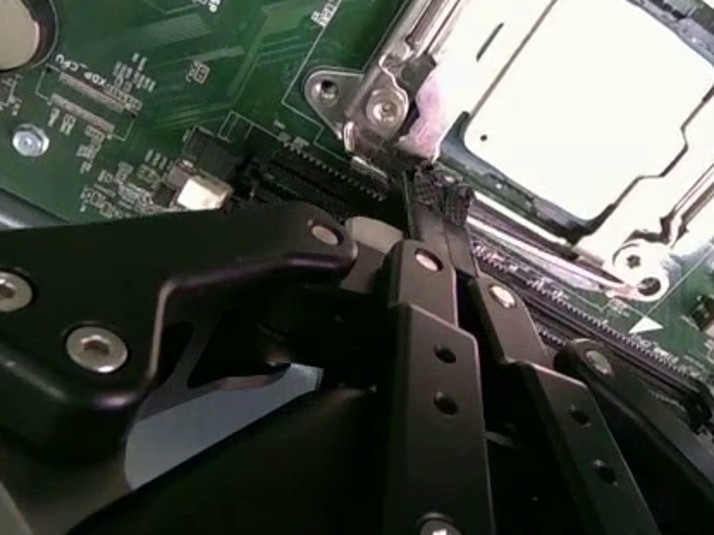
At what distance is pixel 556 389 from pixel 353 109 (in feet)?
0.248

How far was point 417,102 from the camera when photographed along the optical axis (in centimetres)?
14.1

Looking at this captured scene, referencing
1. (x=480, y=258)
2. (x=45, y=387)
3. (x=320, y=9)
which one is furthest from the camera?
(x=480, y=258)

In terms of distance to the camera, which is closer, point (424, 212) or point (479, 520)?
point (479, 520)

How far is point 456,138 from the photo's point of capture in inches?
5.83

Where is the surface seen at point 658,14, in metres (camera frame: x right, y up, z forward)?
(0.060, 0.050, 0.132)

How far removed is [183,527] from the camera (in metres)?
0.066

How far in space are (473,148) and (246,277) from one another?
0.068m

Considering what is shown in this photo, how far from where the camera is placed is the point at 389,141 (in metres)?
0.149

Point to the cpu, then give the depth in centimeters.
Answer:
(606, 98), 13.9 centimeters

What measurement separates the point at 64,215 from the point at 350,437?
4.50 inches

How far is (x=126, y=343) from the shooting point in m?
0.076

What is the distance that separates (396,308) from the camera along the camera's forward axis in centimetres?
10.3

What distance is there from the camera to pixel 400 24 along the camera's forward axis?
0.136 metres

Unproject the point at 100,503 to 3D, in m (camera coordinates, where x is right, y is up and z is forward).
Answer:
(-0.026, -0.024, 0.069)

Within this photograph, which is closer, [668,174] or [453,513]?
[453,513]

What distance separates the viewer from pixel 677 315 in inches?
6.90

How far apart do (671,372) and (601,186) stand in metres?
0.063
